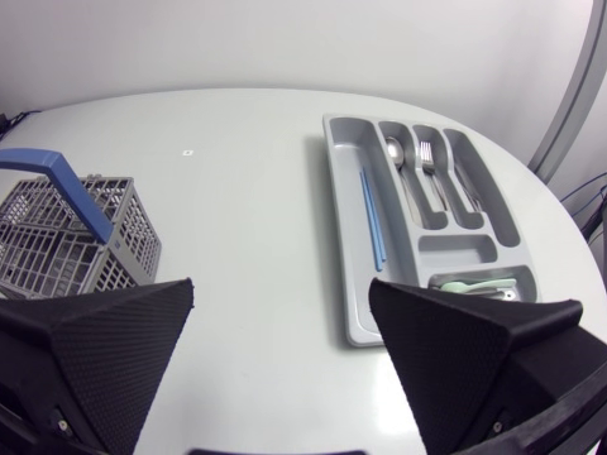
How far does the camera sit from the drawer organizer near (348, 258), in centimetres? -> Roughly 30.4cm.
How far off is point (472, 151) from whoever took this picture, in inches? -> It's about 17.6in away.
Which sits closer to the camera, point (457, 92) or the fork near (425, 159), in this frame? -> The fork near (425, 159), it seems.
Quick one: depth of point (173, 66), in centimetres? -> 57.9cm from the camera.
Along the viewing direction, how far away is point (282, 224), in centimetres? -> The camera is 38.0cm from point (282, 224).
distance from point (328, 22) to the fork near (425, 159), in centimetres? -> That's roughly 36.6cm.
